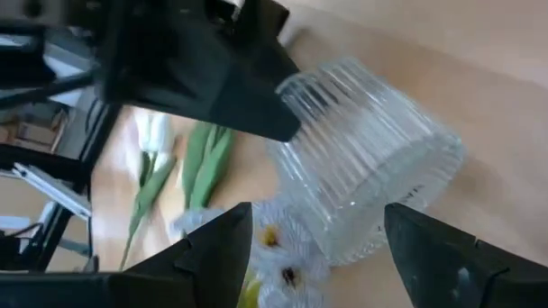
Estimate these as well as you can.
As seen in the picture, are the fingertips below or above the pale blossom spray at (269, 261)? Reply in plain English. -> The fingertips appear above the pale blossom spray at (269, 261) in the picture.
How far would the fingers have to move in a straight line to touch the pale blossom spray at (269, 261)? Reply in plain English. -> 37 millimetres from the fingertips.
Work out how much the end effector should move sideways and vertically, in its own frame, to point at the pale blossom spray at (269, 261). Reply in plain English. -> Move the gripper 19 millimetres to the left and 30 millimetres down.
